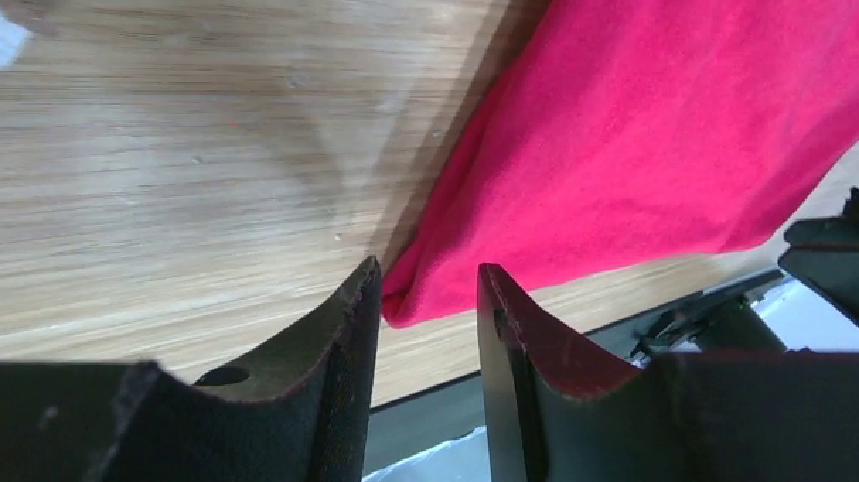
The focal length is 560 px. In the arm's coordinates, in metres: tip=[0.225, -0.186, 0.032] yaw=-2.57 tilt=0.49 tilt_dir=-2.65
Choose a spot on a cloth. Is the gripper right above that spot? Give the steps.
Cloth: at (708, 60)
Spot straight below the gripper: (393, 203)
Error right in the image ≈ 0.093 m
Error up in the image ≈ 0.030 m
Image right, in the arm's axes = (cos(yaw), sin(yaw)) = (cos(-2.57), sin(-2.57)) = (-0.841, -0.541)
Image up, in the arm's axes = (-sin(yaw), cos(yaw)) = (0.541, -0.841)
Move = error right × image right + error up × image up = 0.093 × (-0.841, -0.541) + 0.030 × (0.541, -0.841) = (-0.062, -0.076) m
New position = tip + move = (0.225, -0.186) + (-0.062, -0.076) = (0.163, -0.262) m
Distance to move = √((-0.062)² + (-0.076)²) = 0.098 m
Lined up (within 0.02 m)? 0.098 ≥ 0.02, so no
